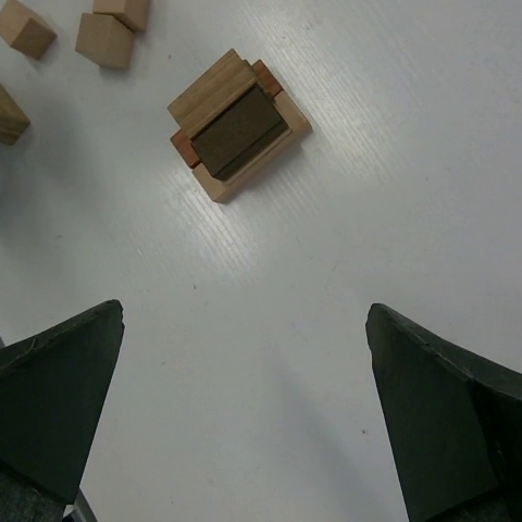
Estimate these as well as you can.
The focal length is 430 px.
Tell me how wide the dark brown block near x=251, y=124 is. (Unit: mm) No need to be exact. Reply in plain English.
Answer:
34 mm wide.
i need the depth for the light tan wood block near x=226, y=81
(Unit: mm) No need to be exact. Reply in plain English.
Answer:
It's about 279 mm away.
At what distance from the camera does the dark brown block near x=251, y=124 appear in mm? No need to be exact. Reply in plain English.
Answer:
The camera is 275 mm from the dark brown block near x=251, y=124.
